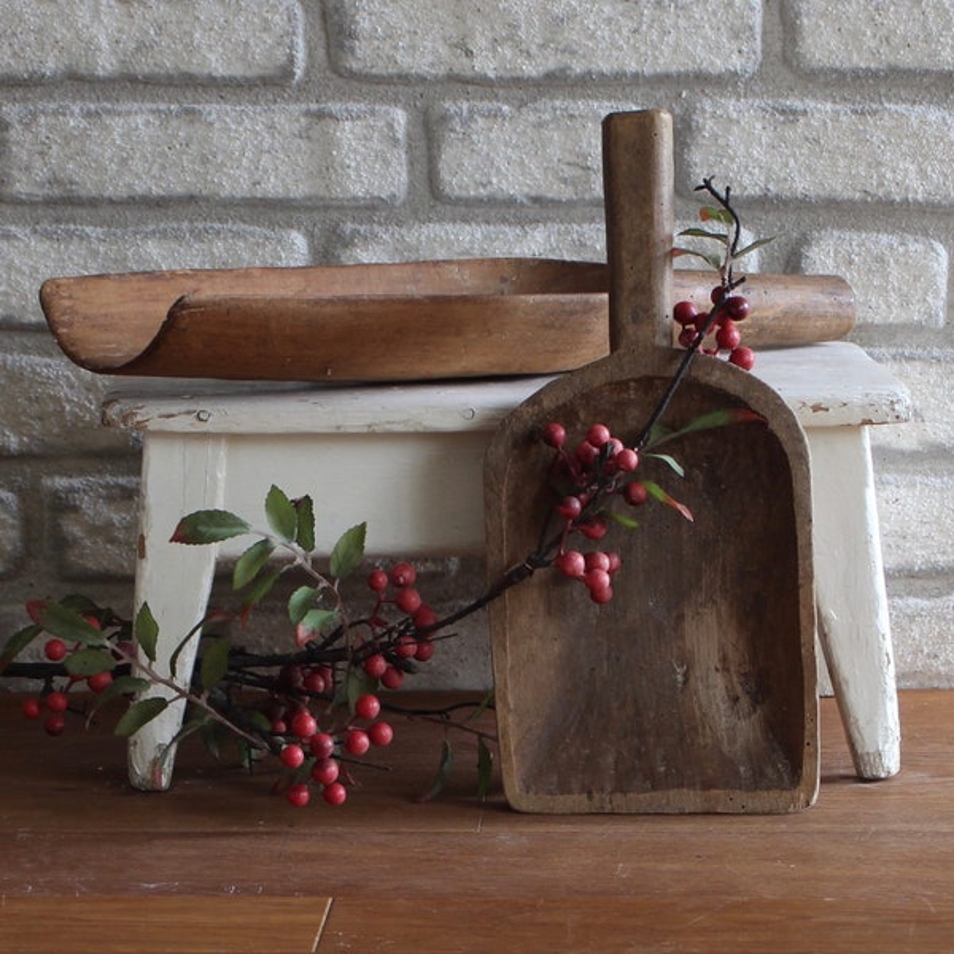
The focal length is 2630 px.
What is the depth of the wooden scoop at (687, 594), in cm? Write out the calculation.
Edge pixels: (635, 110), (661, 811)
Actual size: about 31.8 cm
Size in pixels = sqrt((661 - 635)^2 + (811 - 110)^2) = 701 px
Distance = focal length * actual size / size in pixels = 2630 * 31.8 / 701 = 119.3 cm
